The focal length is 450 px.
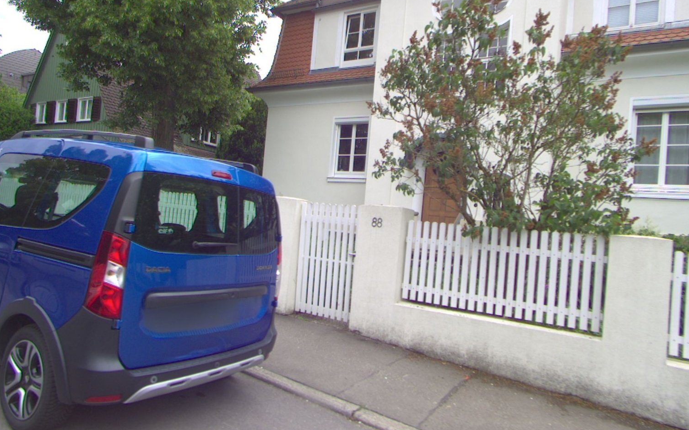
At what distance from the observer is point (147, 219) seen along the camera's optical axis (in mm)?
2629

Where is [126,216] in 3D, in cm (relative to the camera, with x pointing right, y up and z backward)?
(-123, -1, -256)

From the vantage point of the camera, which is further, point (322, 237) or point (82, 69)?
point (82, 69)

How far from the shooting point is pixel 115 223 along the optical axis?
2529mm

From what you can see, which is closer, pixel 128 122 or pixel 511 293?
pixel 511 293

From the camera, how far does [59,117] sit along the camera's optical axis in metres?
21.7

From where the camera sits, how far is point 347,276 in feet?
19.7

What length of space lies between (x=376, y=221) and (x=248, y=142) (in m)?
16.5

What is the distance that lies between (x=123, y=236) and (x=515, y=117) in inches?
179

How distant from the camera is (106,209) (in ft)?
8.39

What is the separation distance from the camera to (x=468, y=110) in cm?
432

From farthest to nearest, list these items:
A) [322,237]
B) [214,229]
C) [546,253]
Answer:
[322,237], [546,253], [214,229]

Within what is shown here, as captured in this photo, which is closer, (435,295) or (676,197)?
(435,295)

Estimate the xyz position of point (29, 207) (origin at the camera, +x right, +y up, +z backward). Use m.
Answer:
(-2.03, 0.05, -2.94)

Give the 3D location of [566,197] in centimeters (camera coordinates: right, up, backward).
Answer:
(242, 19, -488)

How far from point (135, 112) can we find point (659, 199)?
13.0 meters

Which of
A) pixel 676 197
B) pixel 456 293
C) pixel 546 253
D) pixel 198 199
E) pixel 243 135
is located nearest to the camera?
pixel 198 199

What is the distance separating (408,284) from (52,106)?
2257 cm

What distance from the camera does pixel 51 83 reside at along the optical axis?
22060mm

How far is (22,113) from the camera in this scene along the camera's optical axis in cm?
2095

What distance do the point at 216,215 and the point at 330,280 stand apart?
240 centimetres

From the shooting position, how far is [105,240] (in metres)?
2.52

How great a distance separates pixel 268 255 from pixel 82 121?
20823 millimetres
